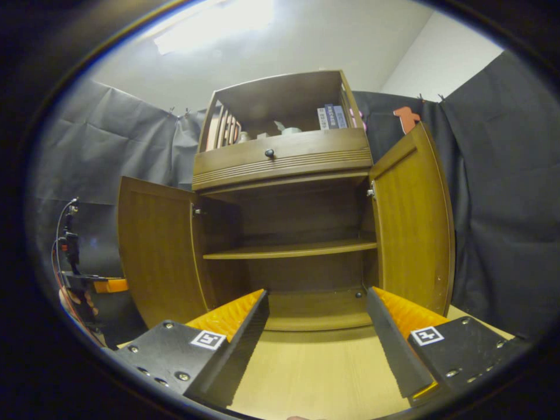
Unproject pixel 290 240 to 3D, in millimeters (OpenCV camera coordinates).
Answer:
(43, 153, 812)

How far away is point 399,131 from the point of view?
2.670 feet

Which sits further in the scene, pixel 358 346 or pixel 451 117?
pixel 451 117

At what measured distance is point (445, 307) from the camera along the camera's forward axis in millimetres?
144

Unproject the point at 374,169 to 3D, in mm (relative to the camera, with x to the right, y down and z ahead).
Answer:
(231, -117, 408)

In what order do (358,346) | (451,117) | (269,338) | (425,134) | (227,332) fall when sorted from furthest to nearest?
(451,117)
(269,338)
(358,346)
(425,134)
(227,332)

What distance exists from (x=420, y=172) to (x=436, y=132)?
3.339 ft

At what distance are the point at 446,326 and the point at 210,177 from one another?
0.599 meters

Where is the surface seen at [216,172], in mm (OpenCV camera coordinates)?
(-196, -126, 535)

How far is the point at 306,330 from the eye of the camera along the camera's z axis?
18.64 inches

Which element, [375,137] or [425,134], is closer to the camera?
[425,134]

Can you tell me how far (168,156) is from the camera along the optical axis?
857 mm

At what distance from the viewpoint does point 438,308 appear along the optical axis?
0.154m

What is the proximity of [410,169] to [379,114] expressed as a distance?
2.980ft

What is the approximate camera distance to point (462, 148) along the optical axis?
2.056 feet

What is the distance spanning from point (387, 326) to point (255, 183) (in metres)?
0.492

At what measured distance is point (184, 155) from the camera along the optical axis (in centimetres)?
88.9

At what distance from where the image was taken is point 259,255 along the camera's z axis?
49.1 cm

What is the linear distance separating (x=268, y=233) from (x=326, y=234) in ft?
0.856

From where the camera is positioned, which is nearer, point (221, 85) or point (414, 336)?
point (414, 336)

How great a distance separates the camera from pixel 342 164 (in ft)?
1.534

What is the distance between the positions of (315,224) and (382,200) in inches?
16.49

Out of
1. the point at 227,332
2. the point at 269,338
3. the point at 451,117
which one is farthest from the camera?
the point at 451,117
